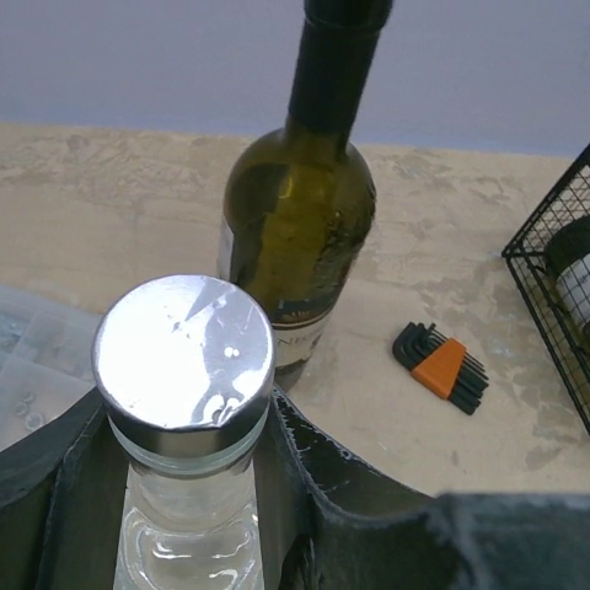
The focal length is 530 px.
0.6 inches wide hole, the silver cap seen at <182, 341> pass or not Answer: no
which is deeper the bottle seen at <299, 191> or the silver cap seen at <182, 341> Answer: Between the bottle seen at <299, 191> and the silver cap seen at <182, 341>, the one lying at greater depth is the bottle.
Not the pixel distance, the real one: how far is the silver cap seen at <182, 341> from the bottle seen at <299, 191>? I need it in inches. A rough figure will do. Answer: The straight-line distance between the silver cap seen at <182, 341> and the bottle seen at <299, 191> is 6 inches.
